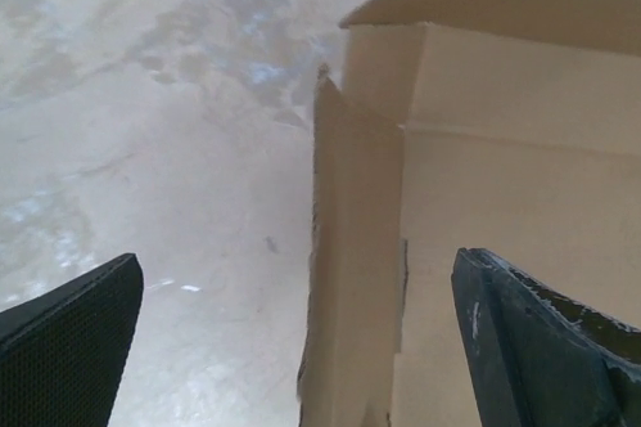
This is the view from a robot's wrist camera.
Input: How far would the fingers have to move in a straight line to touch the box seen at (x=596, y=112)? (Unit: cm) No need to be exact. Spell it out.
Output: twenty-seven centimetres
